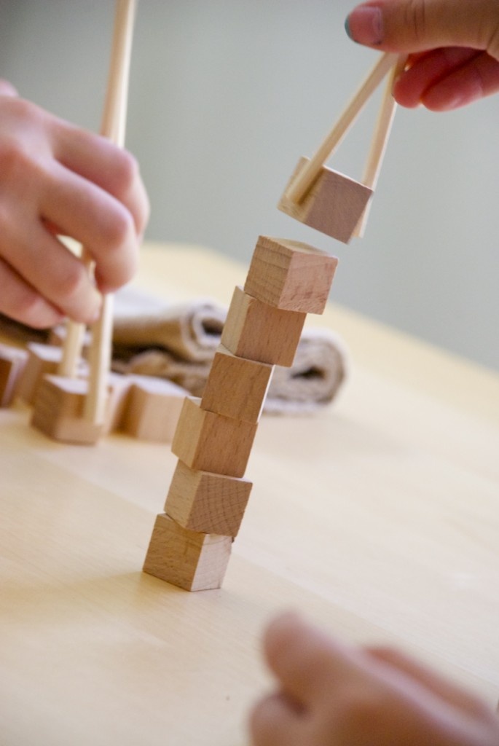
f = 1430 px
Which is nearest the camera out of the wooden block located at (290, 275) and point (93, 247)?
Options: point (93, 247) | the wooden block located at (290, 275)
the wooden block located at (290, 275)
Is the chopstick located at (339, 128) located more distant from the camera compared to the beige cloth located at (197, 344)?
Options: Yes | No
No
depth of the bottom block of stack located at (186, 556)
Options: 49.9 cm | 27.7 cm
49.9 cm
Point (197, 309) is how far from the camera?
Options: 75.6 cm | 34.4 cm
75.6 cm
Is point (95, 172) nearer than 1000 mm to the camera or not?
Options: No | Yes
Yes
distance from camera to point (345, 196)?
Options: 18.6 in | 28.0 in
18.6 in
